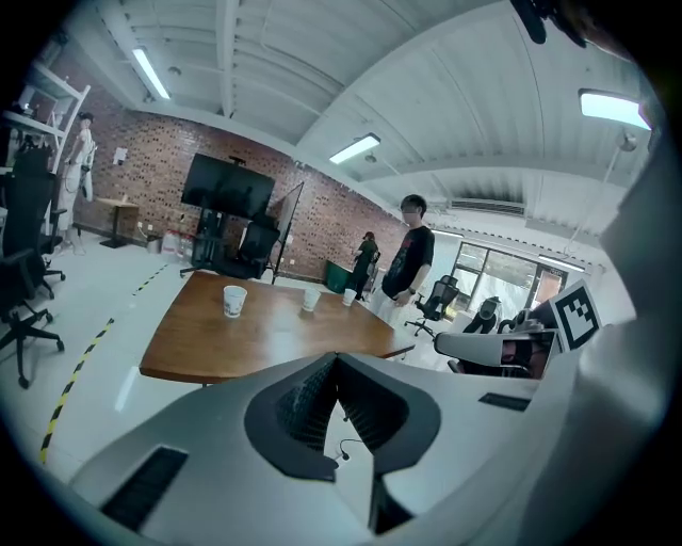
Query: Which lies at the greater depth: the spot at column 331, row 273 or the spot at column 404, row 342?
Result: the spot at column 331, row 273
Query: From the camera, how far is the spot at column 292, row 223 in m?
Result: 3.22 metres
Query: For this image, determine the depth of the spot at column 189, row 269. (in m)
Result: 1.82 metres
